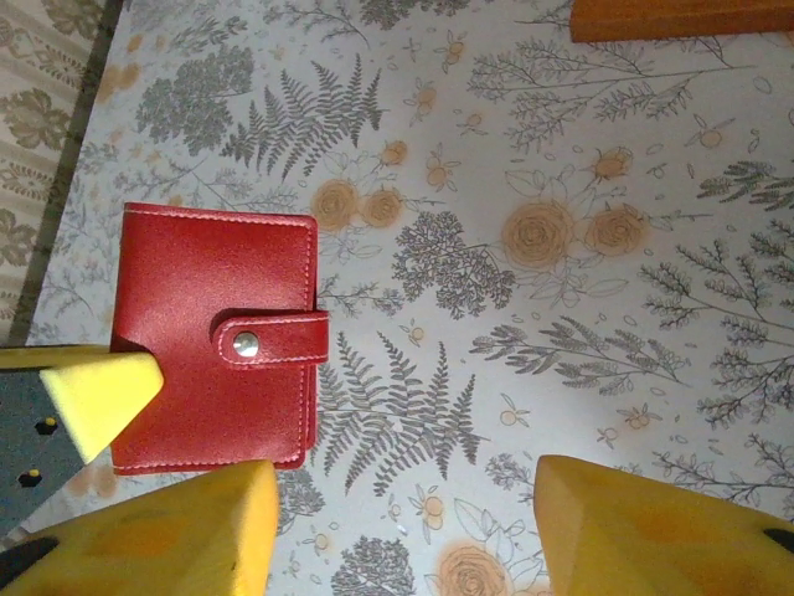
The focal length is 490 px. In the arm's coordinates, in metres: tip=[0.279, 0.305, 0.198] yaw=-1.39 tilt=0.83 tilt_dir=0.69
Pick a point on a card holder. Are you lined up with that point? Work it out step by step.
Card holder: at (211, 335)
Spot straight below the gripper: (567, 444)
Offset right in the picture: about -0.107 m
Offset up in the picture: about 0.046 m
Picture right, in the arm's axes = (cos(yaw), sin(yaw)) = (cos(-1.39), sin(-1.39)) = (0.180, -0.984)
Picture up, in the arm's axes = (-sin(yaw), cos(yaw)) = (0.984, 0.180)
Move = offset right * picture right + offset up * picture up = -0.107 * (0.180, -0.984) + 0.046 * (0.984, 0.180) = (0.026, 0.114) m
Goal = tip + move = (0.279, 0.305) + (0.026, 0.114) = (0.305, 0.419) m
Distance to move = sqrt(0.026^2 + 0.114^2) = 0.117 m
Lined up (within 0.02 m)? 0.117 >= 0.02, so no
